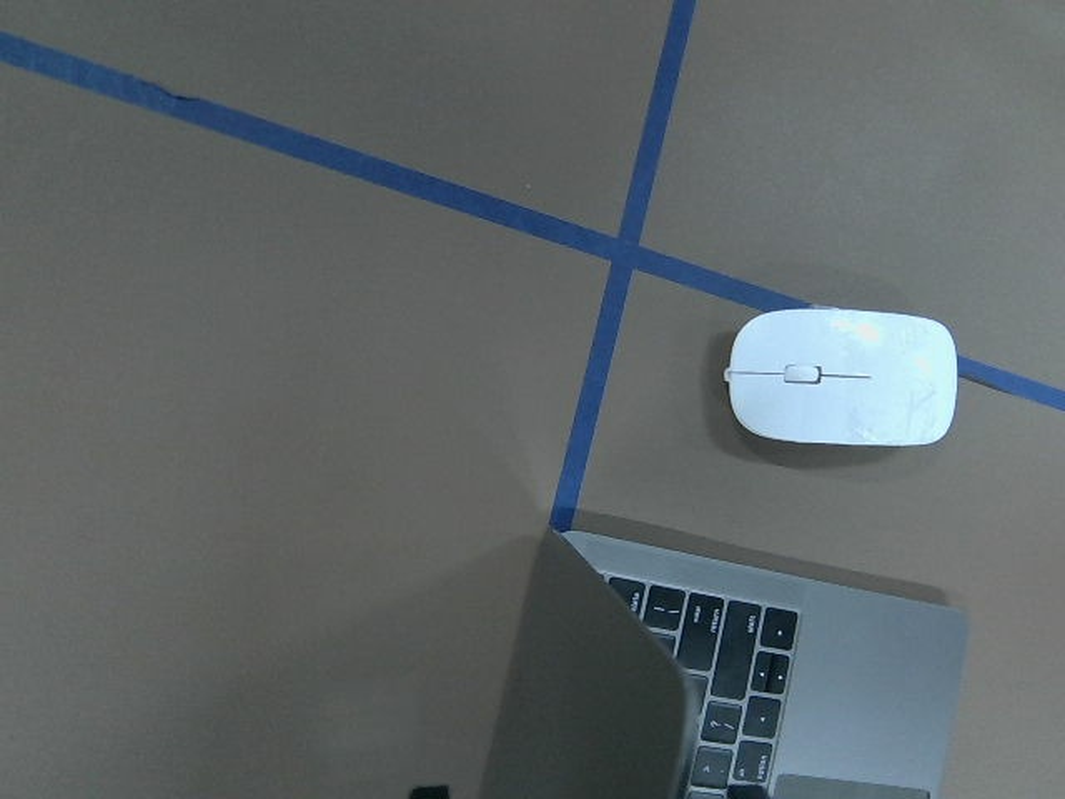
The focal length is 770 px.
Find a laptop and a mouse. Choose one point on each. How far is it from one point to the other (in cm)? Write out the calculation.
Laptop: at (674, 673), depth ≈ 18.3 cm
Mouse: at (816, 375), depth ≈ 32.4 cm
Offset in the image plane ≈ 11.4 cm
Depth offset = 32.4 - 18.3 = 14.1 cm
Straight-line distance = √(offset in the image plane² + depth offset²) = √(11.4² + 14.1²) = 18.1 cm
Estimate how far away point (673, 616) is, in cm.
31.4
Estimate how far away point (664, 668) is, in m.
0.19
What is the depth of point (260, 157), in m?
0.29
